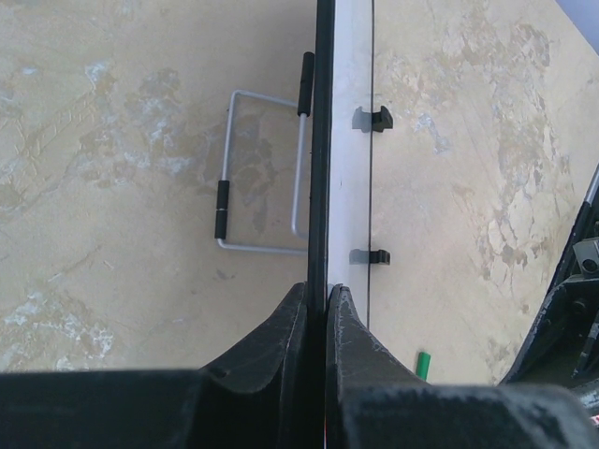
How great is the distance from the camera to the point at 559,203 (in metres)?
0.539

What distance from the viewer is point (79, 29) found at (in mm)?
364

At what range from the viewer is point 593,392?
111 millimetres

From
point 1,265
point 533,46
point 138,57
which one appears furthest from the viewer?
point 533,46

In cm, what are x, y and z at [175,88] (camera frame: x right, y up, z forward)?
(-11.3, 12.5, 38.4)

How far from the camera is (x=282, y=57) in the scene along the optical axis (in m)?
0.423

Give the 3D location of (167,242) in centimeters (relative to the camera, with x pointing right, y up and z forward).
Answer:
(-11.5, -1.6, 36.6)

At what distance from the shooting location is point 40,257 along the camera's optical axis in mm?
336

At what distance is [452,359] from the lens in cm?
45.0

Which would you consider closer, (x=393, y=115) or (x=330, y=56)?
(x=330, y=56)

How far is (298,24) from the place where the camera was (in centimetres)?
43.3

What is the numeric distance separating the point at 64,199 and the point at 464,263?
0.416 m

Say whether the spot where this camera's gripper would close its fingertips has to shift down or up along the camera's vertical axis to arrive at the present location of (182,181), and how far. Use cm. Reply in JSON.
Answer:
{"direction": "up", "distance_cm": 6.5}

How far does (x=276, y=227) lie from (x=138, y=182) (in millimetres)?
128

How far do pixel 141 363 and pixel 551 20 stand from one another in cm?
71.2

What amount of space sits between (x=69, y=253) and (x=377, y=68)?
364 mm

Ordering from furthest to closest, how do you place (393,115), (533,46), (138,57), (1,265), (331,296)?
(533,46) > (393,115) > (138,57) > (1,265) > (331,296)

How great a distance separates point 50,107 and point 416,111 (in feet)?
1.206

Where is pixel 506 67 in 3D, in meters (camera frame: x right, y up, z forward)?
(0.289, 0.219, 0.532)

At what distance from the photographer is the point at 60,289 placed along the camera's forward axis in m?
0.337

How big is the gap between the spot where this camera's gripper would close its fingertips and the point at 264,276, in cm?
24.7

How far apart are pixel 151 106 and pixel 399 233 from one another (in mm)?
279

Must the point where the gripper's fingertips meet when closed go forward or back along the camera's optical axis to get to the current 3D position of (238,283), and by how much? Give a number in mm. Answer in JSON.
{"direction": "forward", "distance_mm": 234}

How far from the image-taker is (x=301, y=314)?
0.113 m

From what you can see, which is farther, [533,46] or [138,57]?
[533,46]

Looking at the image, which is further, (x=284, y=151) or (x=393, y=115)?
(x=393, y=115)

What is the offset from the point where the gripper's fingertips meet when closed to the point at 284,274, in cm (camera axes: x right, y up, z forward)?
(-2.1, -2.4, 24.9)
